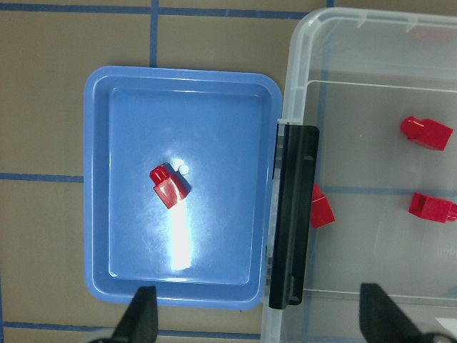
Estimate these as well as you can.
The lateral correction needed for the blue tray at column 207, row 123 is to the left.
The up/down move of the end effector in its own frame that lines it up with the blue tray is 9 cm up.
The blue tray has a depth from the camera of 47 cm.
